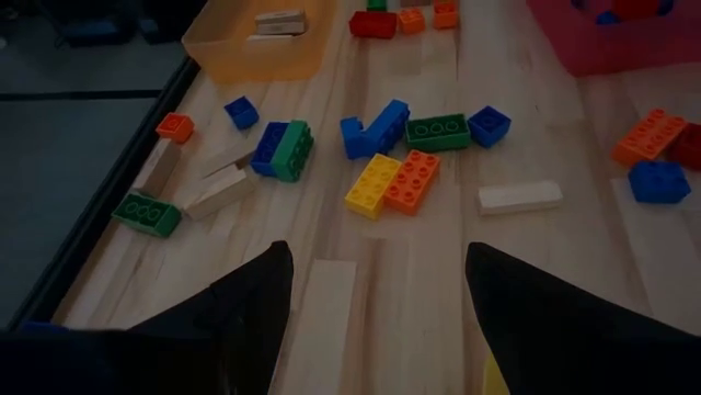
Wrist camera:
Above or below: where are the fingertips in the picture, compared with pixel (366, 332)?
above
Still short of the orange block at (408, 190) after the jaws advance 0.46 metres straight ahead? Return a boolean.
false
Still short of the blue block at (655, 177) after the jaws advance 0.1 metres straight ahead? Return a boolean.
true
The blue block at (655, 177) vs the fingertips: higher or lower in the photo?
higher
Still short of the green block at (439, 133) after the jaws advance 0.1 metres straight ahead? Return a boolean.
true
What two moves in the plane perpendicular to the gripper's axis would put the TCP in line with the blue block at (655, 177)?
0.255 metres to the right and 0.030 metres down
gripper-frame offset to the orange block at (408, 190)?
0.041 metres to the right, 0.050 metres down and 0.223 metres forward
